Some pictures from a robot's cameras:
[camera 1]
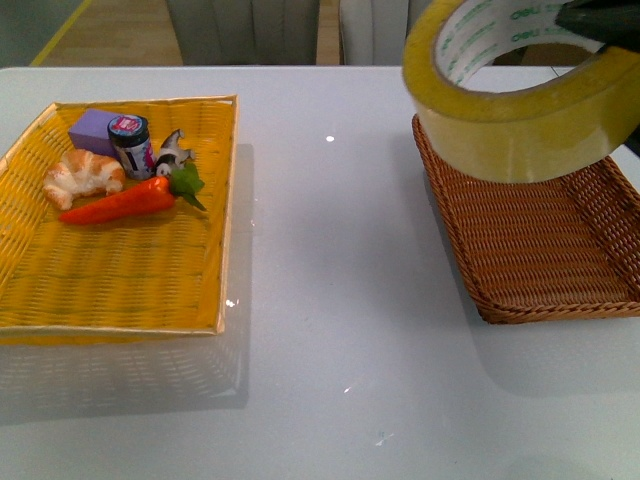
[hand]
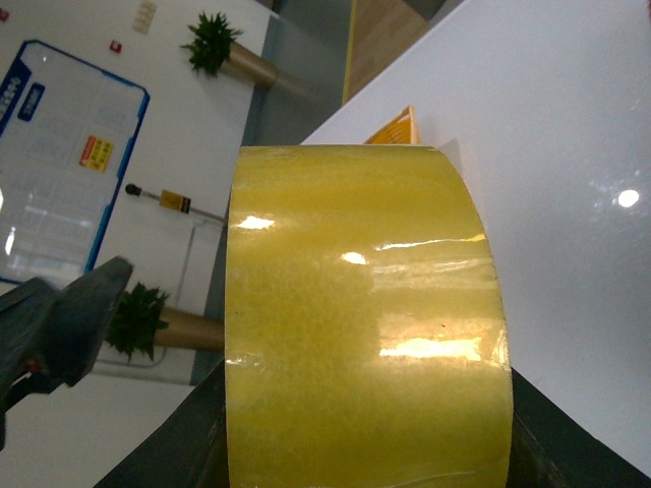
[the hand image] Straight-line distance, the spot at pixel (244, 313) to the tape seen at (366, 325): 0.020 m.
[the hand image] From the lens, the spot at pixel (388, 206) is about 0.077 m away.
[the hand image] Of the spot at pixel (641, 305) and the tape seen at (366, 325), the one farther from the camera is the spot at pixel (641, 305).
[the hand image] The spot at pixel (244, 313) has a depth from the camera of 0.067 m.
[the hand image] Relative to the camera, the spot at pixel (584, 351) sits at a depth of 0.338 m.
